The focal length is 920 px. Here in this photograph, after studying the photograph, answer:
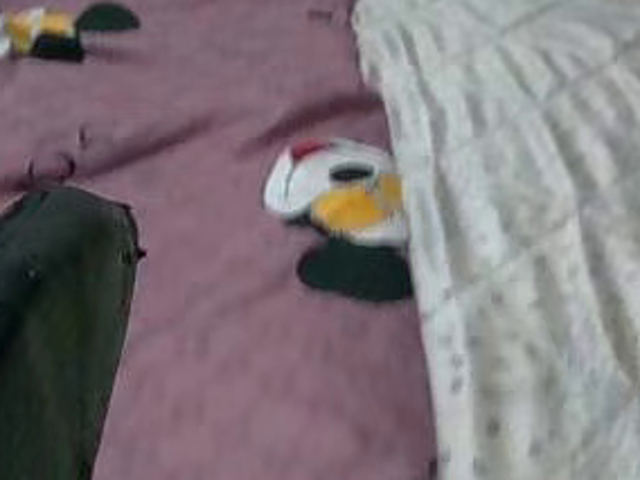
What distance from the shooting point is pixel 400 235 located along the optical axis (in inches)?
18.21

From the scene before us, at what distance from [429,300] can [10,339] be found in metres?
0.372

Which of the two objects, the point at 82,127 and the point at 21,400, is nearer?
the point at 21,400

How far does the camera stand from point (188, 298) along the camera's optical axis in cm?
40.8

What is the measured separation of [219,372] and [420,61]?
0.363 metres

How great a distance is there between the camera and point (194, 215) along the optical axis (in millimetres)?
463

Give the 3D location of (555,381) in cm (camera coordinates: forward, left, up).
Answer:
(38.6, -9.9, -5.9)

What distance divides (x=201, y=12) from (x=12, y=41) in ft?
0.463

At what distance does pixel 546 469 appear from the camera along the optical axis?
1.144 ft

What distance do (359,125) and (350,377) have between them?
21.7 cm

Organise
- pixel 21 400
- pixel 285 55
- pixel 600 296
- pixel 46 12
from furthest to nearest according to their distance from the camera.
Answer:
pixel 46 12 > pixel 285 55 > pixel 600 296 > pixel 21 400

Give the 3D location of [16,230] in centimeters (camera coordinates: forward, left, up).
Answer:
(8.4, 2.7, 0.1)

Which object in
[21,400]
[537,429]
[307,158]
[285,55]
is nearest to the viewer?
[21,400]

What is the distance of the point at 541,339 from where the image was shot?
409mm

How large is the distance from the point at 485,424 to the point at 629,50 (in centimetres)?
39.5

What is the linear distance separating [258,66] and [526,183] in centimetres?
19.8

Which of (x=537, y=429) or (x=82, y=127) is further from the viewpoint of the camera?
(x=82, y=127)

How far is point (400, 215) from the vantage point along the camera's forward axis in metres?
0.478

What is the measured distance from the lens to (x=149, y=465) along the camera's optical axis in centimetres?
32.6

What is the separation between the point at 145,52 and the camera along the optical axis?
0.643 m

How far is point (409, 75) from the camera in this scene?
0.643 metres

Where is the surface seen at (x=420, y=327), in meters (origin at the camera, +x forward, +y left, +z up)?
(0.416, -0.045, -0.039)

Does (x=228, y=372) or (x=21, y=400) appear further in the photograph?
(x=228, y=372)
